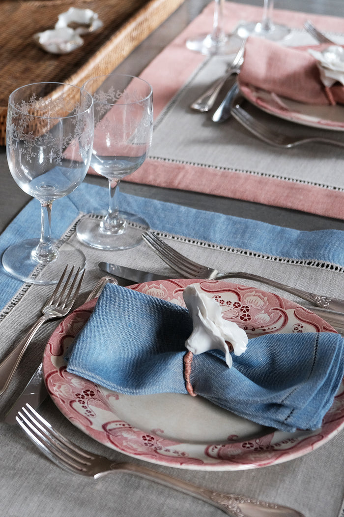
Range to the white ceramic shell ornament at (211, 326)?
Options: 57.6 cm | 35.1 cm

57.6 cm

How far into the scene is the spot at pixel (140, 429), counting from the camera?
Options: 30.4 cm | 8.9 cm | 56.1 cm | 16.5 cm

56.1 cm

Find out if the white porcelain shell dish at (59, 40) is farther than 60 cm from the camera
Options: No | Yes

Yes

Please compare the spot at pixel (272, 59) and the wine glass at (47, 169) and say which is nearer to the camera.
Options: the wine glass at (47, 169) | the spot at pixel (272, 59)

the wine glass at (47, 169)

Give an estimate of the distance between the wine glass at (47, 169) and the white ceramic shell ornament at (211, 326).
Options: 6.9 cm | 19.5 cm | 11.6 cm

19.5 cm

Say the depth of the spot at pixel (77, 29).
Options: 111.5 cm | 57.1 cm

111.5 cm

